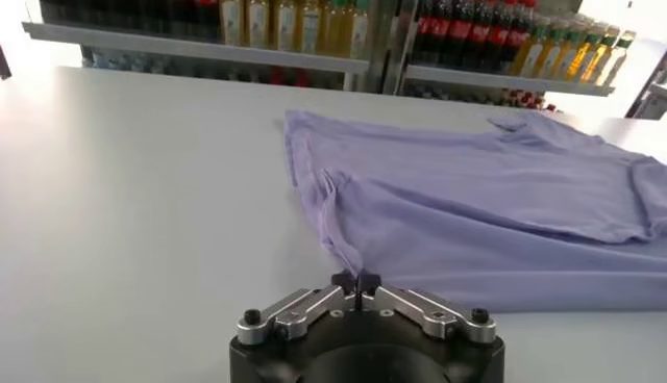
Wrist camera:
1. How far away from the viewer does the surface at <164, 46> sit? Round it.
0.92 m
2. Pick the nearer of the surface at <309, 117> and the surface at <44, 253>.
The surface at <44, 253>
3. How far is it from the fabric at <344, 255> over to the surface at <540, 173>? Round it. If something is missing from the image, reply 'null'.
0.28 m
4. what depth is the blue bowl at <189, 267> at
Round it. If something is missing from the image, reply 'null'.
null
